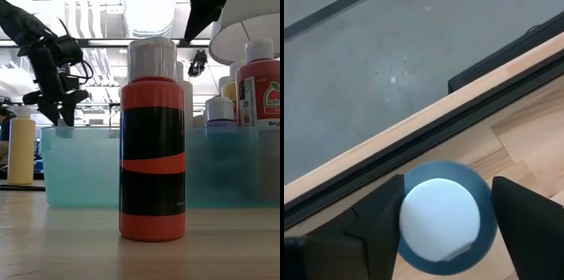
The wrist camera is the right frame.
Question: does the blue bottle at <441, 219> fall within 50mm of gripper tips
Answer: yes

